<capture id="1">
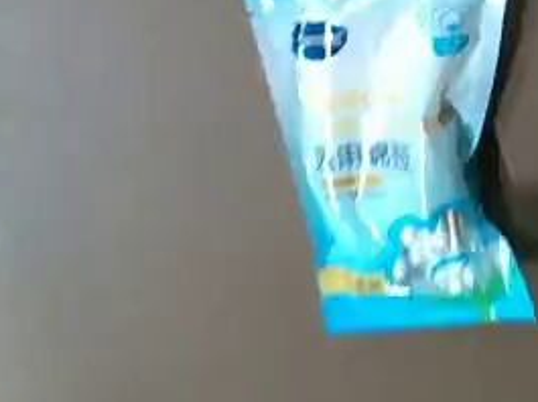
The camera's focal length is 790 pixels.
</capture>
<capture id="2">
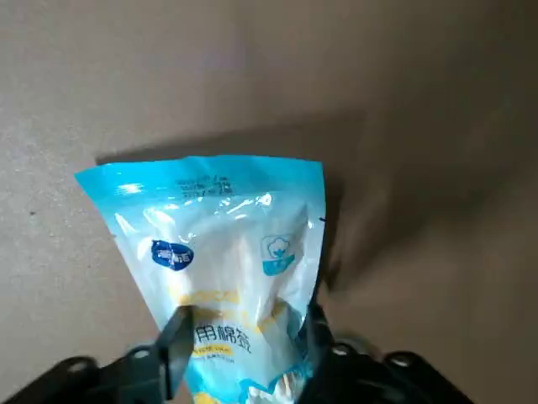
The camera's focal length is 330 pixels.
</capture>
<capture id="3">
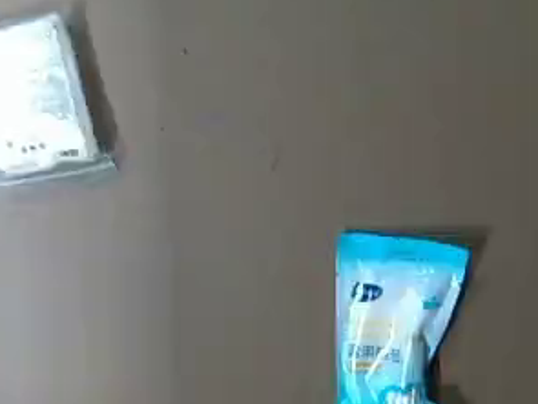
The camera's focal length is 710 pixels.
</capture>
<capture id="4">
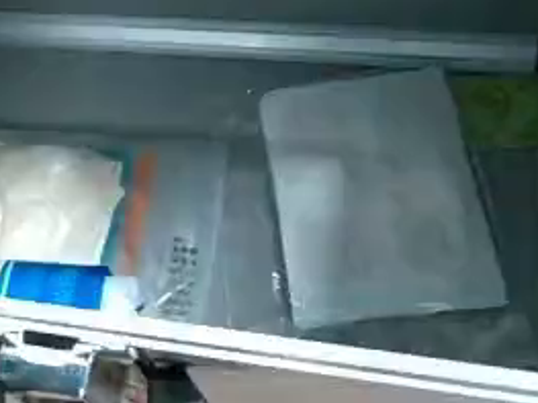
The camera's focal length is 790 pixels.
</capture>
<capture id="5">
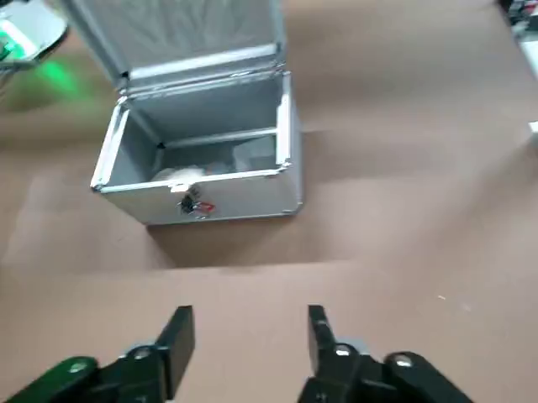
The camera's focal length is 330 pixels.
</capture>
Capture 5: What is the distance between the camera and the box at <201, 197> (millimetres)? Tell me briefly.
It's about 402 mm away.
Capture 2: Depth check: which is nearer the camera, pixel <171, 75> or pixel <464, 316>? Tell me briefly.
Pixel <171, 75>.
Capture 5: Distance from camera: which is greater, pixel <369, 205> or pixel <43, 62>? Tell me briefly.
It would be pixel <43, 62>.
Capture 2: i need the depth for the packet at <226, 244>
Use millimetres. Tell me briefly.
That's 131 mm.
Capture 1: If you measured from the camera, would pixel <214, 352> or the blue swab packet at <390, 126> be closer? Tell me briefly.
It's the blue swab packet at <390, 126>.
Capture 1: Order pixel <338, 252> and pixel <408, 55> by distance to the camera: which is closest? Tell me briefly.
Pixel <408, 55>, I think.
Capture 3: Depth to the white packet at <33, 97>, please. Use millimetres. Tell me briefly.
Approximately 485 mm.
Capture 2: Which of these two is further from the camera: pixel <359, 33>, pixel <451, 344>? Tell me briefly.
Pixel <451, 344> sits farther back.
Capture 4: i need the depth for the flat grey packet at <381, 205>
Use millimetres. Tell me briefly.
It's 276 mm away.
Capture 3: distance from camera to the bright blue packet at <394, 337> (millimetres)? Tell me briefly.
The bright blue packet at <394, 337> sits about 527 mm away.
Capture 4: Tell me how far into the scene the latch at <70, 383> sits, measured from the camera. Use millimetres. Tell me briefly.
Estimated at 145 mm.
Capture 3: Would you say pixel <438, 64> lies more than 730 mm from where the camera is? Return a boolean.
False
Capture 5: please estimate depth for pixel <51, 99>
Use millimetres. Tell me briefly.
Estimated at 718 mm.
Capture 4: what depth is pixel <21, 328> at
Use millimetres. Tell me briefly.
147 mm from the camera.
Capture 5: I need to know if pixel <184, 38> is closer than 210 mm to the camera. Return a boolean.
False
